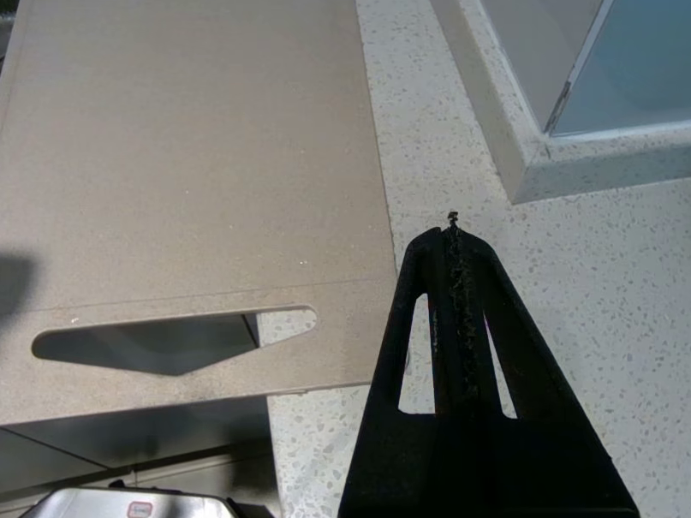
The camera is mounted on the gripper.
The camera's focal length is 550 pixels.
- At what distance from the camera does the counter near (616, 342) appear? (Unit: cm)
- 29.7 cm or so.
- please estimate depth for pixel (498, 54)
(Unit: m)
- Somewhere near 0.348 m.
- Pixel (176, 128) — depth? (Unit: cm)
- Roughly 37.7 cm.
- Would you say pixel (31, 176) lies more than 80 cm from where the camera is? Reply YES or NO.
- NO
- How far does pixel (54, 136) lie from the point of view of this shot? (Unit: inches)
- It's roughly 14.8 in from the lens.
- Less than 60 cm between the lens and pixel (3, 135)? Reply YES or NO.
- YES
